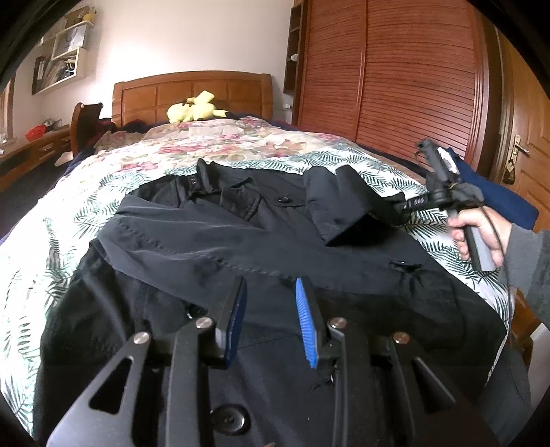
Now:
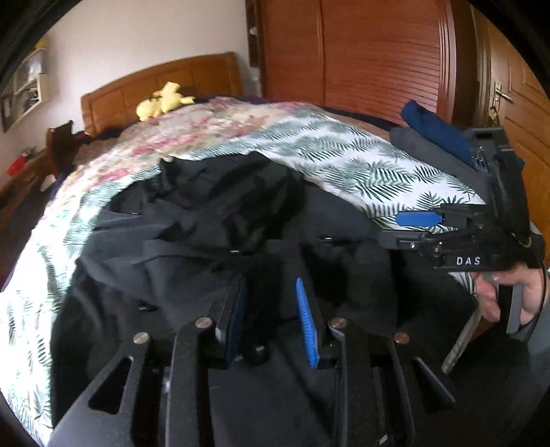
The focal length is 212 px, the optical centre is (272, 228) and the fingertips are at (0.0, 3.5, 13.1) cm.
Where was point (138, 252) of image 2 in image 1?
[178, 247]
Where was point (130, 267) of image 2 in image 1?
[169, 261]
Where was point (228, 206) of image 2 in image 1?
[279, 219]
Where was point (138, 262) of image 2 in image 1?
[181, 258]
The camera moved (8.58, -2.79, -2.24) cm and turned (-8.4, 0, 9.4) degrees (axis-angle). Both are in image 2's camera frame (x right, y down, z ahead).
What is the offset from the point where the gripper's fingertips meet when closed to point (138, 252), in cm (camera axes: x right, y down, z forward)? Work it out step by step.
In image 1: (178, 247)
Lens distortion: too large to triangulate
Estimated depth: about 27.0 cm
Right of the camera: about -20.0 cm
Down from the camera: about 3.6 cm
From the fingertips = (right, down, depth) - fingertips = (-20.0, 3.6, 27.0) - (0.0, 3.5, 13.1) = (-20.0, 0.1, 13.9) cm
Between the fingers? no
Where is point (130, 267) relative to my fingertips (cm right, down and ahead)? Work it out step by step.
In image 1: (169, 261)
Lens distortion: too large to triangulate
Estimated depth: about 23.6 cm
Right of the camera: about -19.2 cm
Down from the camera: about 5.3 cm
From the fingertips = (right, down, depth) - fingertips = (-19.2, 5.3, 23.6) - (0.0, 3.5, 13.1) = (-19.2, 1.8, 10.5) cm
Between the fingers? no
